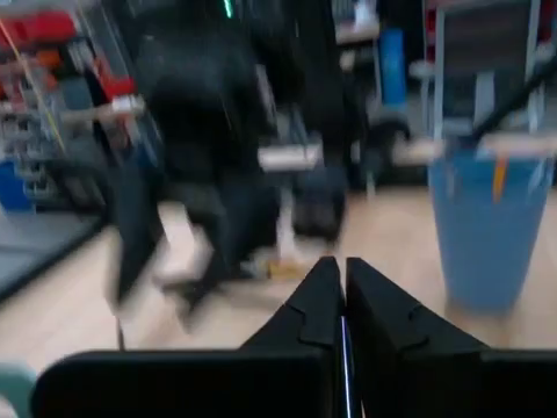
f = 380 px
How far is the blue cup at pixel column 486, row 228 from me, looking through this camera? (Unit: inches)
The blue cup at pixel column 486, row 228 sits about 10 in away.
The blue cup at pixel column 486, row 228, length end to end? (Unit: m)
close to 0.13 m
